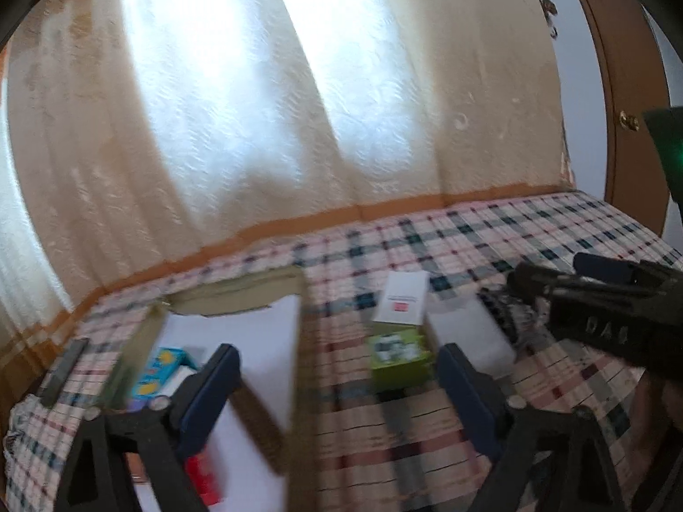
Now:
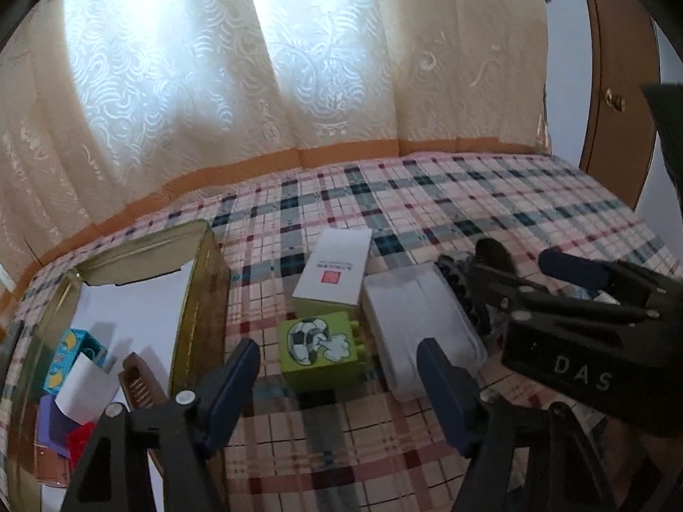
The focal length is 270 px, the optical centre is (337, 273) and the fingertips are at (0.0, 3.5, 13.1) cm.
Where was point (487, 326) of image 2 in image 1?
[515, 336]
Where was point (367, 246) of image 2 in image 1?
[425, 284]
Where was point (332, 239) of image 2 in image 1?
[398, 280]
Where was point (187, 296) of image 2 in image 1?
[297, 323]
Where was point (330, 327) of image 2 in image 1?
[404, 339]
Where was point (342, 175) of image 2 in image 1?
[397, 228]
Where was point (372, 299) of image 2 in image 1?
[432, 321]
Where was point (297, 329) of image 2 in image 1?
[380, 341]
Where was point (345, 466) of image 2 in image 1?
[413, 442]
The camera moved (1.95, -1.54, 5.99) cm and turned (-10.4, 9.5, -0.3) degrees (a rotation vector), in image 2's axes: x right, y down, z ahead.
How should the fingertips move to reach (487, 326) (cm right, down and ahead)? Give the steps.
Match in image 1: (515, 336)
Lens distortion: too large to triangulate
Estimated depth ≈ 13.5 cm
Right of the camera ≈ 8.5 cm
Down from the camera ≈ 3.0 cm
Offset = (right, down, depth) − fingertips = (8.5, 3.0, 13.5) − (0.0, 3.5, 13.1) = (8.5, -0.5, 0.4) cm
Between the fingers? no
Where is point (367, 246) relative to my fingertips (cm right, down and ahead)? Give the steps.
Match in image 1: (425, 284)
Lens distortion: too large to triangulate
Estimated depth ≈ 19.1 cm
Right of the camera = (x − centre x) × depth / focal length = (367 − 337) × 19.1 / 270 = 2.1 cm
Down from the camera = (y − centre y) × depth / focal length = (246 − 273) × 19.1 / 270 = -1.9 cm
Offset = (right, down, depth) − fingertips = (2.1, -1.9, 19.1) − (0.0, 3.5, 13.1) = (2.1, -5.4, 6.0) cm
Between the fingers? no
